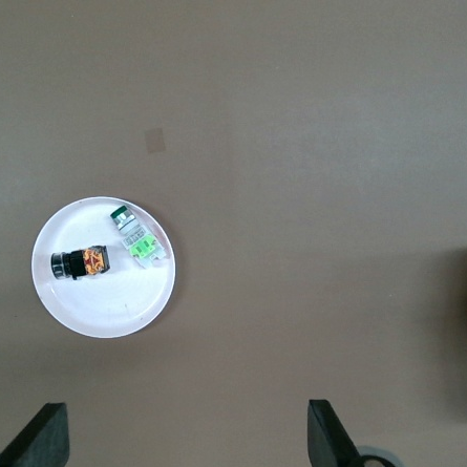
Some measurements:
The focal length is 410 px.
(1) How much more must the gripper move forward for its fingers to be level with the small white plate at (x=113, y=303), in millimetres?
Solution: around 382 mm
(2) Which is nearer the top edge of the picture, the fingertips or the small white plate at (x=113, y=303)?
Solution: the small white plate at (x=113, y=303)
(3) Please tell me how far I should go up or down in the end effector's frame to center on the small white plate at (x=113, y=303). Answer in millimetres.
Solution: down: 35 mm
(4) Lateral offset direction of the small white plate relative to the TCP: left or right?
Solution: left
